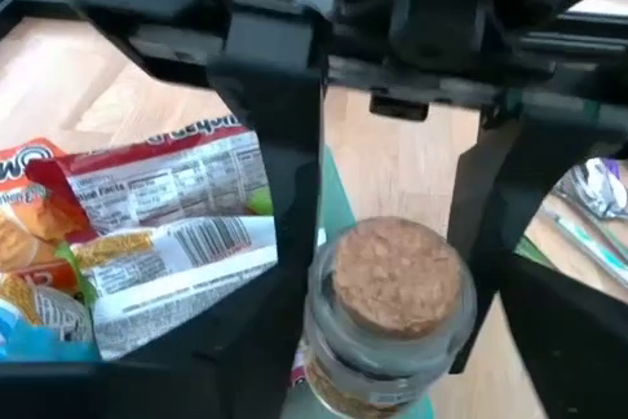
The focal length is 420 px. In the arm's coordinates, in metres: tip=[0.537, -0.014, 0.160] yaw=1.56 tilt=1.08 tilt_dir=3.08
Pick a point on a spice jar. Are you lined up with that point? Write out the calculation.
Spice jar: pixel (392, 300)
Where the gripper would land, going straight down: (399, 268)
Offset right in the picture: about -0.005 m
Offset up in the picture: about -0.017 m
Picture right, in the arm's axes = (cos(yaw), sin(yaw)) = (cos(1.56), sin(1.56)) = (0.011, 1.000)
Picture up, in the arm's axes = (-sin(yaw), cos(yaw)) = (-1.000, 0.011)
Move = offset right * picture right + offset up * picture up = -0.005 * (0.011, 1.000) + (-0.017) * (-1.000, 0.011) = (0.017, -0.005) m
Target = tip + move = (0.537, -0.014) + (0.017, -0.005) = (0.554, -0.019) m
Length of the move = sqrt(0.017^2 + (-0.005)^2) = 0.018 m
Lined up (within 0.02 m)? 0.018 < 0.02, so yes
